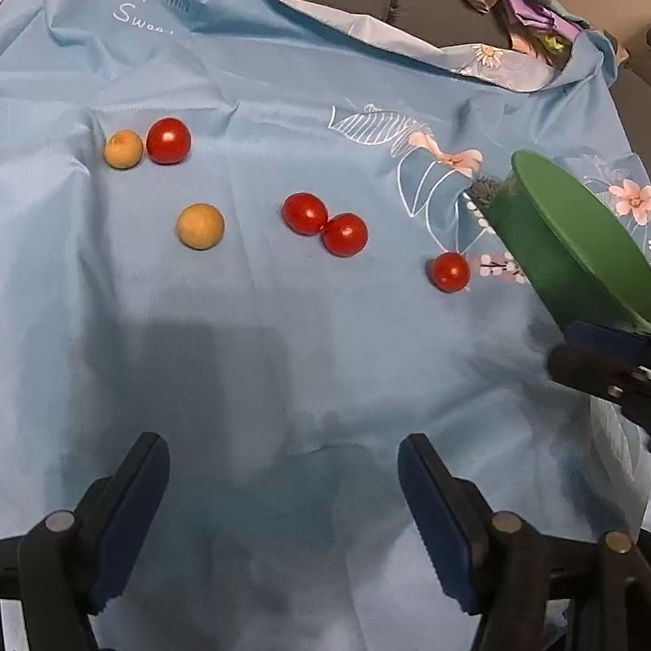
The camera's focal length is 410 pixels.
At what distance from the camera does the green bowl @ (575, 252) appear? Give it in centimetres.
22.3 cm

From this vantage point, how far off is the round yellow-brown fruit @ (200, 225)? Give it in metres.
0.214 m

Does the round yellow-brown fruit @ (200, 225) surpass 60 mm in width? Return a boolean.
false

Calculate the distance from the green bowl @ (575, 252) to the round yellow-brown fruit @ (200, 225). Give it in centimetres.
24.1 cm

